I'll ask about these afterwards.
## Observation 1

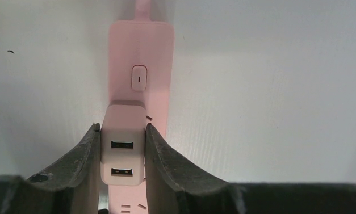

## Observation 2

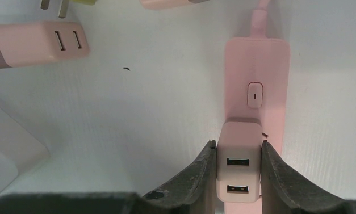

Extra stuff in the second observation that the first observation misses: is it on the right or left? left
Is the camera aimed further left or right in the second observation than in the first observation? left
